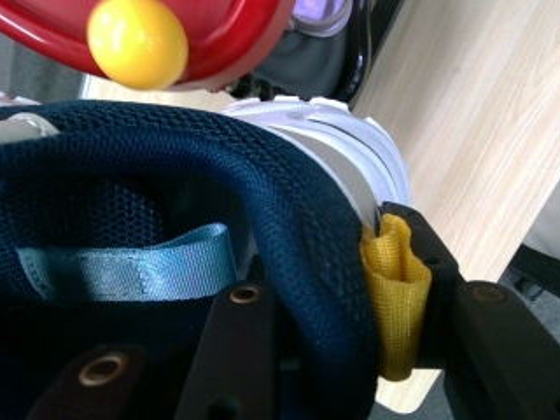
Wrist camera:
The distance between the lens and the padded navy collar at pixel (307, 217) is 7.8 cm.
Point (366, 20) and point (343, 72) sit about 4.7 cm from each other.
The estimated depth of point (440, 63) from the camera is 40.5 cm.
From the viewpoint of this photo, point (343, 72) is 34.1 cm away.
